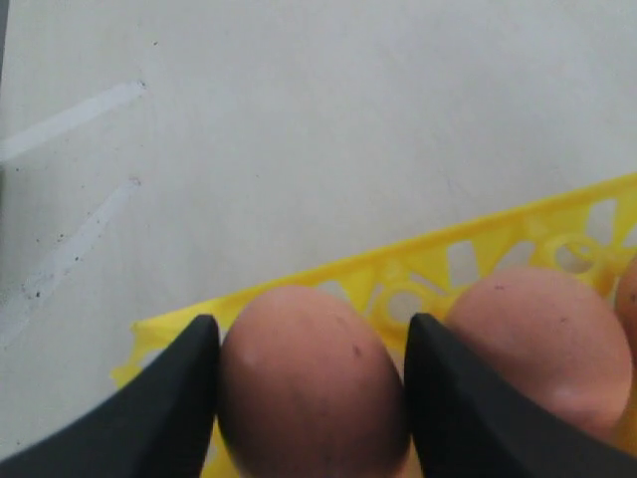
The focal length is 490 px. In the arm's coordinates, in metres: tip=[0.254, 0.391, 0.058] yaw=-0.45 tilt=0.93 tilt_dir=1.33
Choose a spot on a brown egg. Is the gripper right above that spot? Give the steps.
Brown egg: at (313, 400)
Going straight down, the gripper lands at: (314, 348)
Offset right in the image: about 0.006 m
Offset up in the image: about -0.016 m
Image right, in the arm's axes = (cos(yaw), sin(yaw)) = (cos(-0.45), sin(-0.45)) = (0.900, -0.435)
Image up, in the arm's axes = (-sin(yaw), cos(yaw)) = (0.435, 0.900)
Move = offset right * image right + offset up * image up = 0.006 * (0.900, -0.435) + (-0.016) * (0.435, 0.900) = (-0.002, -0.017) m
Goal = tip + move = (0.254, 0.391) + (-0.002, -0.017) = (0.252, 0.374) m
Distance to move = sqrt((-0.002)^2 + (-0.017)^2) = 0.017 m
Lined up (within 0.02 m)? 0.017 < 0.02, so yes
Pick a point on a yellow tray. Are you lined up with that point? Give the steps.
Yellow tray: at (419, 268)
Going straight down, the gripper lands at: (314, 348)
Offset right in the image: about 0.026 m
Offset up in the image: about 0.048 m
Image right, in the arm's axes = (cos(yaw), sin(yaw)) = (cos(-0.45), sin(-0.45)) = (0.900, -0.435)
Image up, in the arm's axes = (-sin(yaw), cos(yaw)) = (0.435, 0.900)
Move = offset right * image right + offset up * image up = 0.026 * (0.900, -0.435) + 0.048 * (0.435, 0.900) = (0.044, 0.032) m
Goal = tip + move = (0.254, 0.391) + (0.044, 0.032) = (0.298, 0.423) m
Distance to move = sqrt(0.044^2 + 0.032^2) = 0.054 m
Lined up (within 0.02 m)? 0.054 >= 0.02, so no
